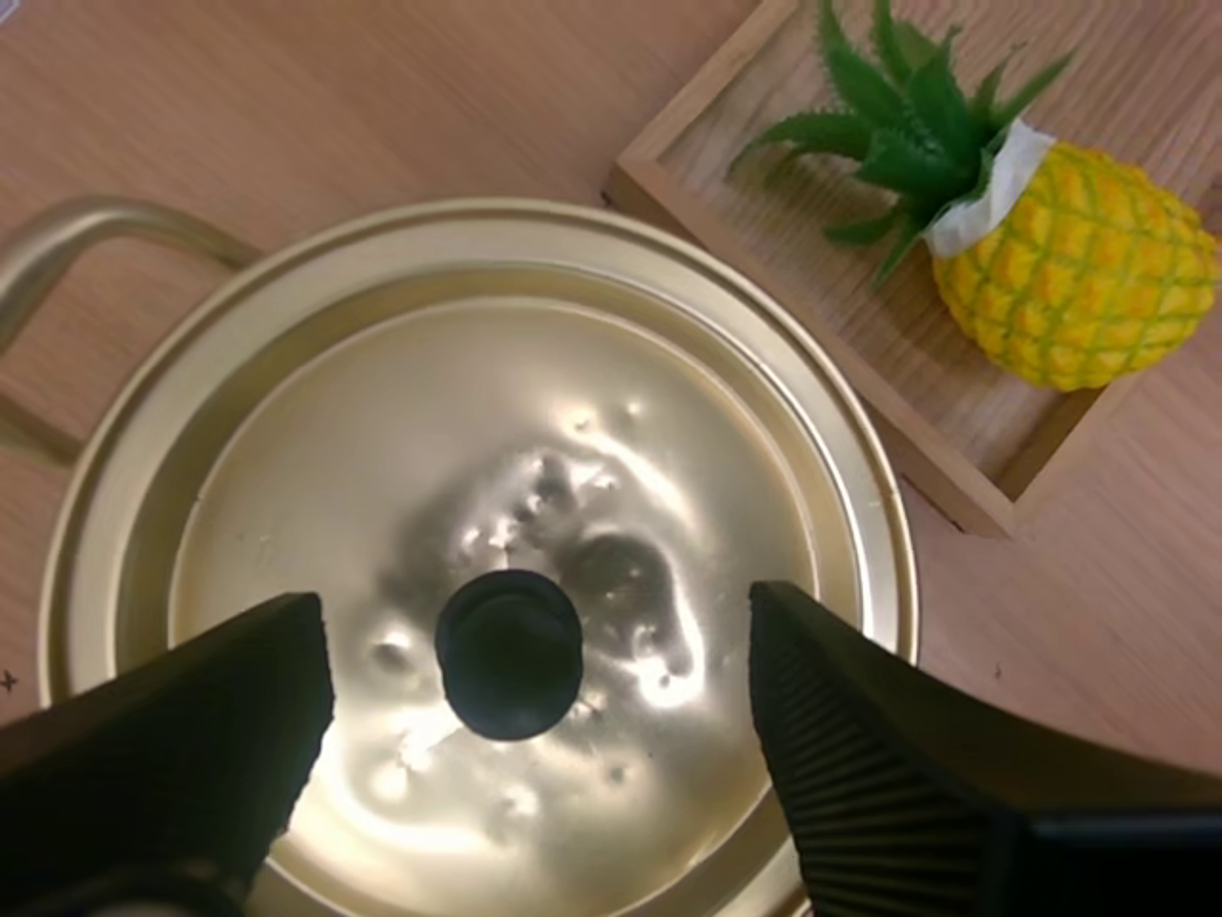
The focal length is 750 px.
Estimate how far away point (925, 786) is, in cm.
6.3
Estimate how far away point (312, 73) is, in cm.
20.9
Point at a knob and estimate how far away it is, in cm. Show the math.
Pixel: (508, 654)
Edges: (436, 655), (581, 655)
Size in the image = 581 - 436 = 145 px
Real size ≈ 2.4 cm
Depth = focal length * real size / size in the image = 750 * 2.4 / 145 = 12.4 cm
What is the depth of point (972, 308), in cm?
20.1
